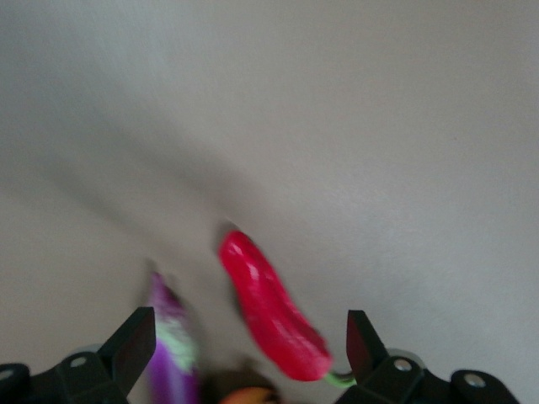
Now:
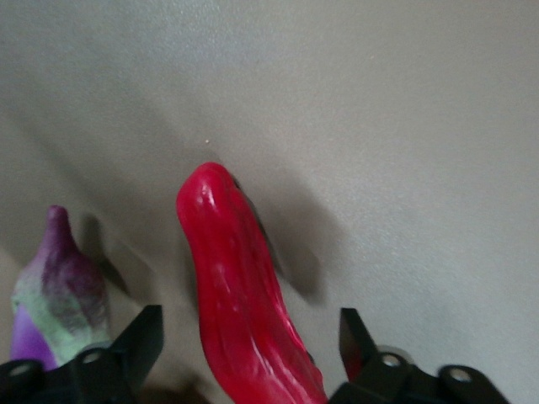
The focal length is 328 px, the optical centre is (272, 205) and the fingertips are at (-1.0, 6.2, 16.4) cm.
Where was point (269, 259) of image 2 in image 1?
[277, 278]
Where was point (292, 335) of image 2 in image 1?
[301, 319]
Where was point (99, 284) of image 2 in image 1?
[187, 312]
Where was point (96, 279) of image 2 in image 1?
[185, 309]
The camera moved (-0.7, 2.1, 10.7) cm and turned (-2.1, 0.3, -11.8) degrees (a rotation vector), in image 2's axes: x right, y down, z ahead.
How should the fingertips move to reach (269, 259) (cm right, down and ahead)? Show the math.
Match in image 1: (277, 278)
Lens distortion: small
Without the rotation = (277, 278) rotated by (2.1, -0.3, 11.8) degrees = (262, 265)
Disparity in x = 262 - 269 = -7 px, too small to triangulate
Estimated depth ≈ 14.5 cm
Right of the camera = (x - centre x) × depth / focal length = (269 - 272) × 14.5 / 328 = -0.1 cm
Down from the camera = (y - centre y) × depth / focal length = (259 - 205) × 14.5 / 328 = 2.4 cm
From the fingertips = (right, down, depth) - fingertips = (-0.1, 2.4, 14.5) - (-1.0, 6.2, 16.4) = (0.9, -3.8, -1.9) cm
Between the fingers? no
